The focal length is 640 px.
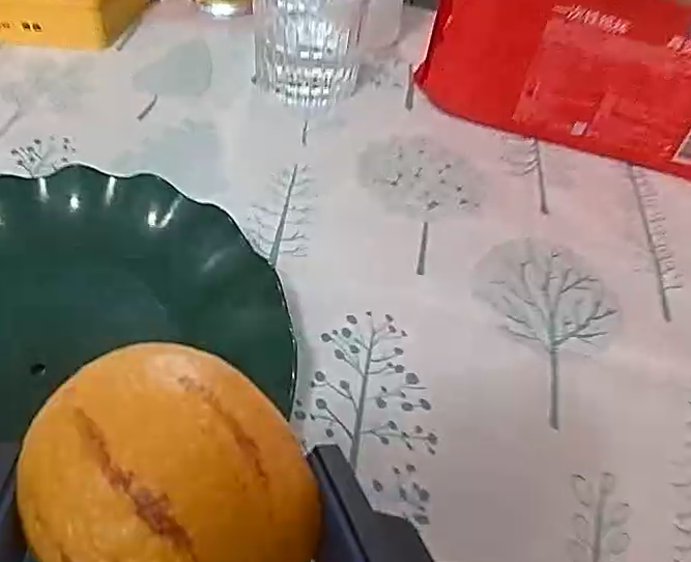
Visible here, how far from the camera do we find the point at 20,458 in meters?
0.094

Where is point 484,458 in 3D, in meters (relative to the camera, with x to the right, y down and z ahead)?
(0.069, 0.082, 0.289)

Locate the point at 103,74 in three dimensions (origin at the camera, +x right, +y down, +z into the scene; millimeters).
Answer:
(-178, -160, 439)

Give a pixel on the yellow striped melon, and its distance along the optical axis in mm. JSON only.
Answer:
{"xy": [167, 493], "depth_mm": 85}

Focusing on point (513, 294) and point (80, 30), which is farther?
point (80, 30)

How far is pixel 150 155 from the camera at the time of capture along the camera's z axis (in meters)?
0.385

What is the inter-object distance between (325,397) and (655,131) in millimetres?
324

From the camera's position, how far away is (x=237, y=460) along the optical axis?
3.63 inches

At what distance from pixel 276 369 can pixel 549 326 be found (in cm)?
16.4

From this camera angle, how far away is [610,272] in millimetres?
382

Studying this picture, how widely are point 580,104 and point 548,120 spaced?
0.029 m

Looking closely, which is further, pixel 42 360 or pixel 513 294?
pixel 513 294

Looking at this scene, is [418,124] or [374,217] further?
[418,124]

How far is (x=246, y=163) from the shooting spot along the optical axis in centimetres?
39.1

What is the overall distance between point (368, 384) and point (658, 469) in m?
0.168

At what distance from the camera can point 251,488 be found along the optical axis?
0.299 ft

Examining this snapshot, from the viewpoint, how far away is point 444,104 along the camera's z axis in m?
0.453

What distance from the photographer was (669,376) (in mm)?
339
